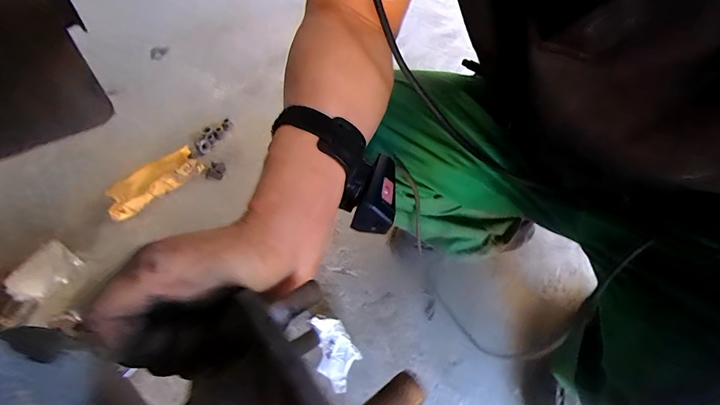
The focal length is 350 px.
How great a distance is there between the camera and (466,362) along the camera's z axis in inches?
20.50

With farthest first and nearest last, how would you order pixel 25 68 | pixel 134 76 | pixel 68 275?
1. pixel 134 76
2. pixel 68 275
3. pixel 25 68

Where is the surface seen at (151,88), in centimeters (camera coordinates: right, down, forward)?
(-54.0, -29.7, 90.2)

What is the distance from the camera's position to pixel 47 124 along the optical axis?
414 millimetres

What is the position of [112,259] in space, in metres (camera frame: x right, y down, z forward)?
(-0.432, 0.099, 0.606)

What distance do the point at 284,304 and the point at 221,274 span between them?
1.41 inches

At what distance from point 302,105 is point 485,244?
1.301 ft

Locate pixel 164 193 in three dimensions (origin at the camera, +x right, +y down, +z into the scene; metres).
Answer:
(-0.369, -0.017, 0.658)

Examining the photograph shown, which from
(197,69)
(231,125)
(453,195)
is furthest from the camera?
(197,69)

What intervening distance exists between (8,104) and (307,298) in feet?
1.200

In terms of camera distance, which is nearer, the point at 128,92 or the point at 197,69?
the point at 128,92

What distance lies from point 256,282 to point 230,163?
607mm

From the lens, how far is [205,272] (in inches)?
6.92

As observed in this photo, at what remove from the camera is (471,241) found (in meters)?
0.536

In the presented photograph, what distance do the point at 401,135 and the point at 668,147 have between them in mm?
209

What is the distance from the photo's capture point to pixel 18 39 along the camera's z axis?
26.2 centimetres

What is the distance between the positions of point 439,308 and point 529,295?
15.8 centimetres

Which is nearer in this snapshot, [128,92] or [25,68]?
[25,68]

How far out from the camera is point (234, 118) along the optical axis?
0.819m

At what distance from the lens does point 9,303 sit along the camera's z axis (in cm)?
54.0

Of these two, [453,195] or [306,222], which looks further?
[453,195]

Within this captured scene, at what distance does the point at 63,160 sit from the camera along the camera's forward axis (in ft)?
2.335

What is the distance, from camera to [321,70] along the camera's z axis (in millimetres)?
262
